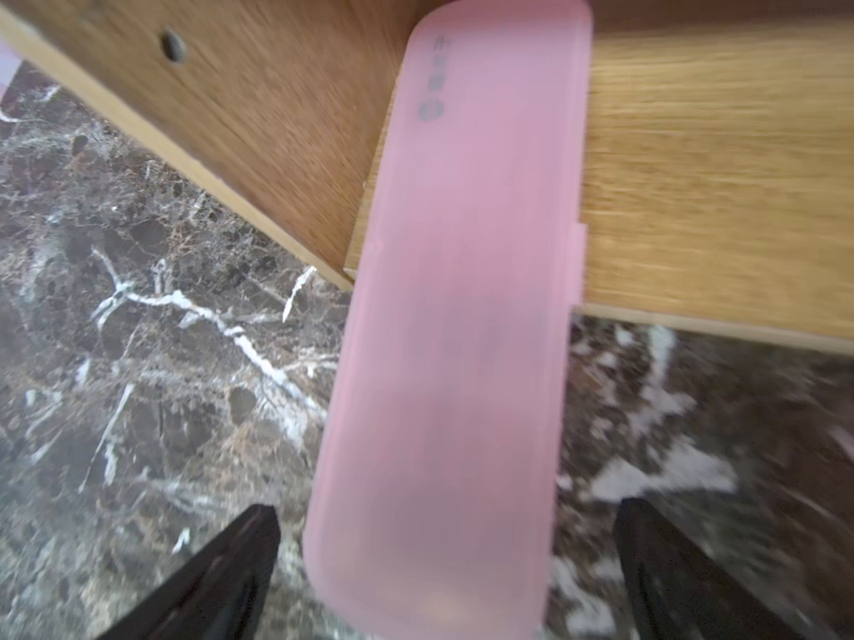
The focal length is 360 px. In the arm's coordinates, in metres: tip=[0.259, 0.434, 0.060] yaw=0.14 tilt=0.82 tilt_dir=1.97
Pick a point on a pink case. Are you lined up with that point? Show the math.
Pink case: pixel (427, 532)
Where the gripper would land if lowered vertically: (449, 520)
Error right in the picture: about -0.006 m
Error up in the picture: about -0.003 m
Picture right, in the arm's axes = (cos(yaw), sin(yaw)) = (cos(0.14), sin(0.14)) = (0.990, 0.140)
Picture up, in the arm's axes = (-sin(yaw), cos(yaw)) = (-0.140, 0.990)
Move = error right * picture right + error up * picture up = -0.006 * (0.990, 0.140) + (-0.003) * (-0.140, 0.990) = (-0.006, -0.004) m
Target = tip + move = (0.259, 0.434) + (-0.006, -0.004) = (0.253, 0.430) m
Length of the move = sqrt((-0.006)^2 + (-0.004)^2) = 0.007 m
Lined up (within 0.02 m)? 0.007 < 0.02, so yes
